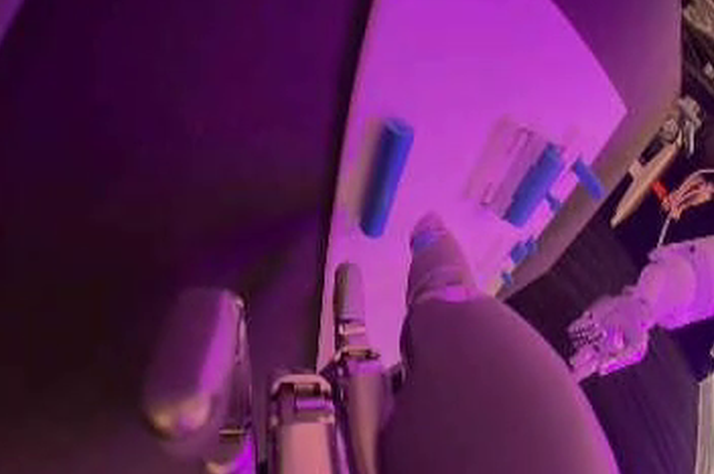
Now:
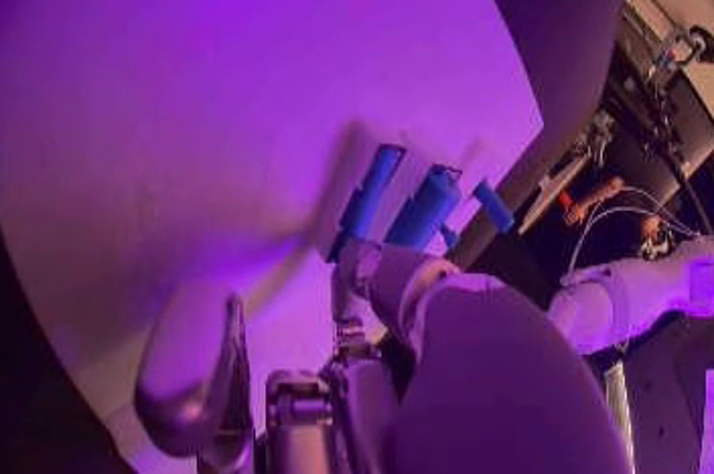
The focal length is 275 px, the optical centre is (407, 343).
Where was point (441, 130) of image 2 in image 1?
[549, 117]
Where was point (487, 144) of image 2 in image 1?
[581, 128]
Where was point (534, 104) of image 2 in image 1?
[614, 92]
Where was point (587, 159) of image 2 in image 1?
[678, 145]
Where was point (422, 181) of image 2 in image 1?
[541, 154]
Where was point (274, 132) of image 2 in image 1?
[466, 112]
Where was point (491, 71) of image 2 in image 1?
[581, 74]
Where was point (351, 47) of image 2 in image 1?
[506, 69]
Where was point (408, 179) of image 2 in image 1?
[531, 152]
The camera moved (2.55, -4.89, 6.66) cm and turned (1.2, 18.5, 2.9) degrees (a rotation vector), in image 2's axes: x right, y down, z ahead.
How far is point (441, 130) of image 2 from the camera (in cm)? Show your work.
Same point in image 1: (549, 117)
Lens distortion: too large to triangulate
Depth: about 13.7 cm
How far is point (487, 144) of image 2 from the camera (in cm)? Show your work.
Same point in image 1: (581, 128)
Lens distortion: too large to triangulate
Depth: about 19.5 cm
